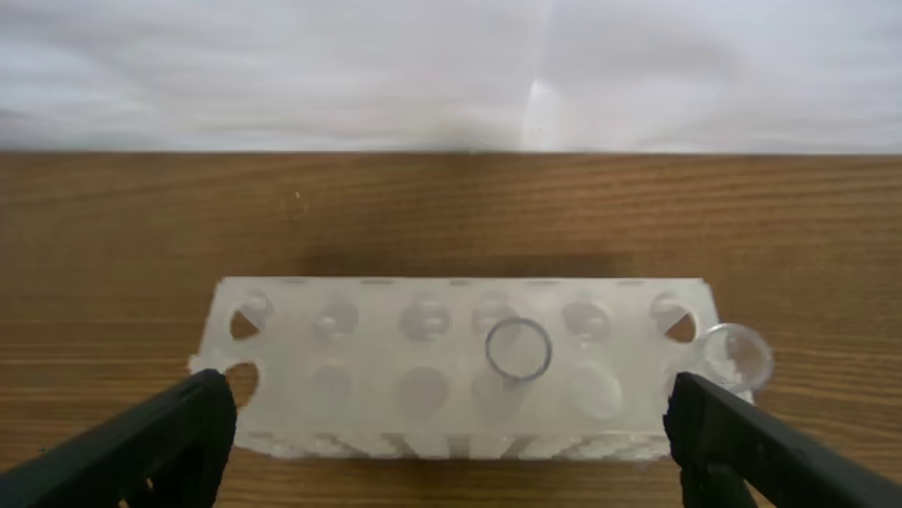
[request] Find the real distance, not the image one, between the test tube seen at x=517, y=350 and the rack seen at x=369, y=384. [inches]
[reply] 2 inches
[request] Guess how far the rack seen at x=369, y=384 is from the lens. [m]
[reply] 0.16 meters
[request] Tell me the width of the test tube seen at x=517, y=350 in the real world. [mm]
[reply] 19 millimeters
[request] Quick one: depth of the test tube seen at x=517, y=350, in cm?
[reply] 16 centimeters
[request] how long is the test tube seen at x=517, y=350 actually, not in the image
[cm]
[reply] 3 centimeters
